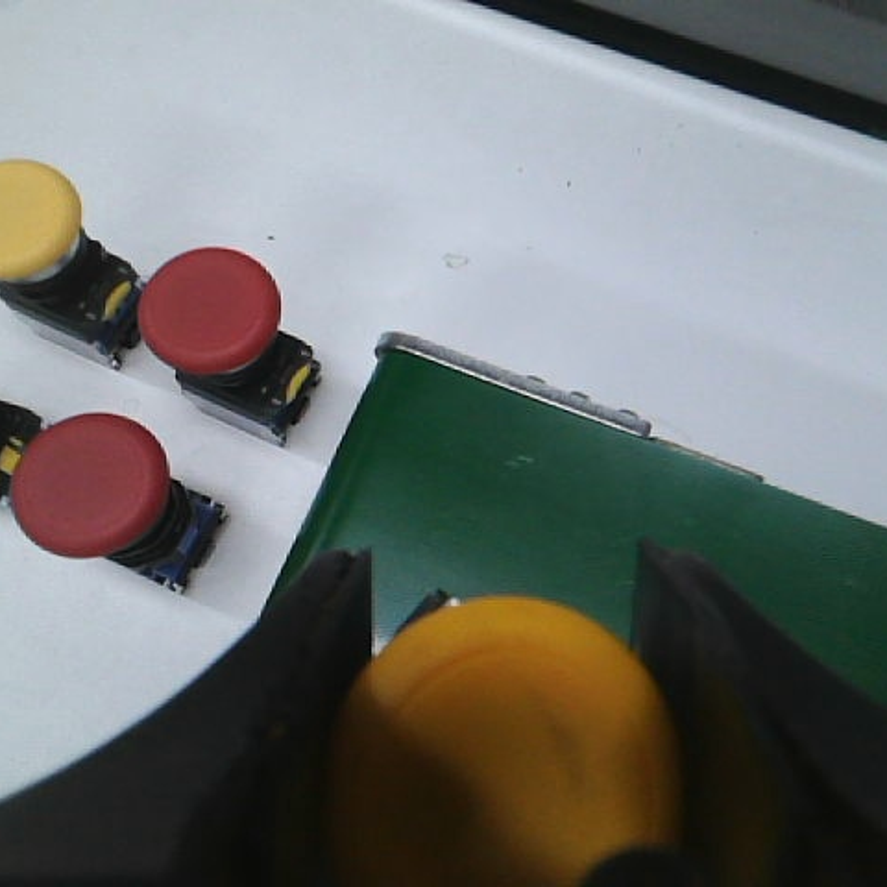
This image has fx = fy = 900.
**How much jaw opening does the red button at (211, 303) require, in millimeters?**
37 millimeters

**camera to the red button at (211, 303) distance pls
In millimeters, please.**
248 millimeters

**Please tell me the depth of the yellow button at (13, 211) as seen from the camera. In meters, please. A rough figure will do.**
0.26 meters

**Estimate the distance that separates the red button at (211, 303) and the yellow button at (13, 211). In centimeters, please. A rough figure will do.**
6 centimeters

